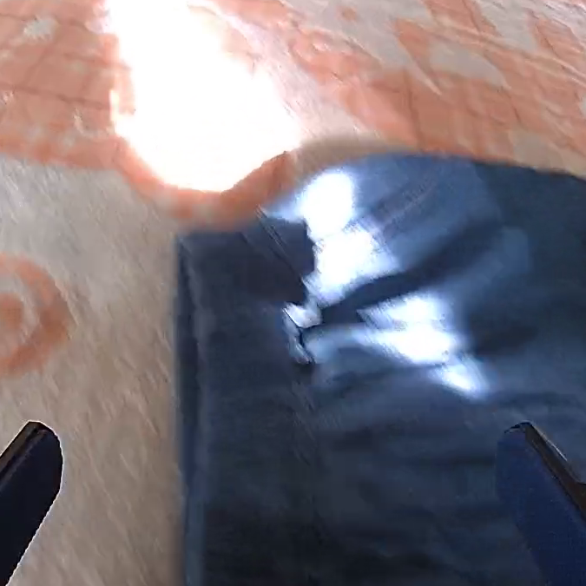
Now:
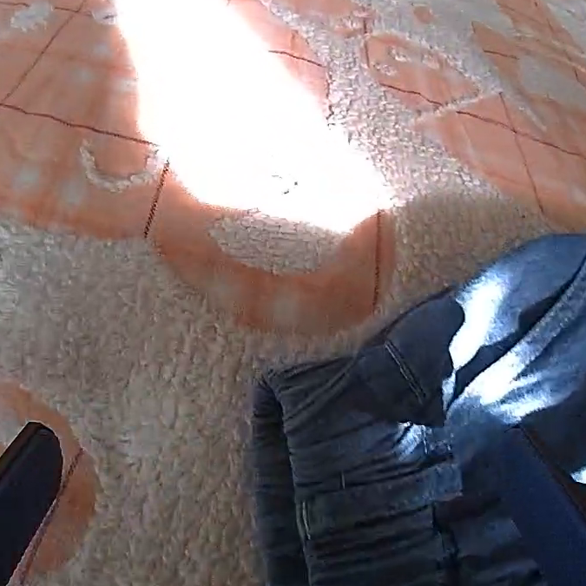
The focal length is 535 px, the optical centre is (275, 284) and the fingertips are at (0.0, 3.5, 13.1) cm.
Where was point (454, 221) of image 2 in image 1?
[339, 155]
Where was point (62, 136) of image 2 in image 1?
[60, 108]
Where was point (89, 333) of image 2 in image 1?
[74, 225]
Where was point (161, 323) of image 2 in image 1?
[123, 219]
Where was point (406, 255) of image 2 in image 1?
[297, 175]
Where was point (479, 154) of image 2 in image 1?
[372, 111]
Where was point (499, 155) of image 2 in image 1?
[391, 112]
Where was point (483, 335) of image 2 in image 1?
[334, 215]
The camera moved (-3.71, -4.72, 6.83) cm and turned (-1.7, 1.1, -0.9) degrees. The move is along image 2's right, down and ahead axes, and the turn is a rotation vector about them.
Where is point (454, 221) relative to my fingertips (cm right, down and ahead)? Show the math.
In image 1: (339, 155)
Lens distortion: small
With the camera's turn undone = (339, 155) rotated by (1.7, -1.1, 0.9) degrees = (331, 139)
Disparity in x = 331 - 454 = -123 px
Pixels from centre = 331 - 275 = 56 px
Depth = (focal length * move right - pixels from centre * move ahead) / disparity = (535 * (-3.71) - 56 * 6.83) / (-123) = (-1984.85 - 382.48) / (-123) = -2367.33 / (-123) = 19.2 cm
Right of the camera: about 6.7 cm
Down from the camera: about -2.4 cm
From the fingertips = (right, down, depth) - fingertips = (6.7, -2.4, 19.2) - (0.0, 3.5, 13.1) = (6.7, -5.9, 6.1) cm
Would closing now pinch that exact spot? no
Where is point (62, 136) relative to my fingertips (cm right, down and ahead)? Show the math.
In image 1: (60, 108)
Lens distortion: too large to triangulate
Depth by eye: about 17.9 cm
Right of the camera: about -7.8 cm
Down from the camera: about -5.4 cm
From the fingertips = (right, down, depth) - fingertips = (-7.8, -5.4, 17.9) - (0.0, 3.5, 13.1) = (-7.8, -8.9, 4.8) cm
Would closing now pinch that exact spot? no
